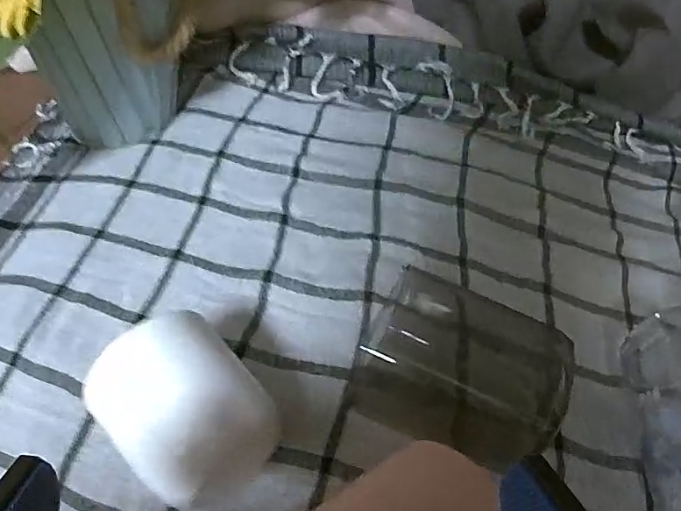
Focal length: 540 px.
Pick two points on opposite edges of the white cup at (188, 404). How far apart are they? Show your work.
Actual span ~ 6.4 cm
Opposite edges: (122, 457), (242, 363)
Span in pixels = sqrt((242 - 122)**2 + (457 - 363)**2) = 152 px
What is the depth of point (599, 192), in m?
0.370
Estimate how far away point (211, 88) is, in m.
0.461
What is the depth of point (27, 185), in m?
0.386
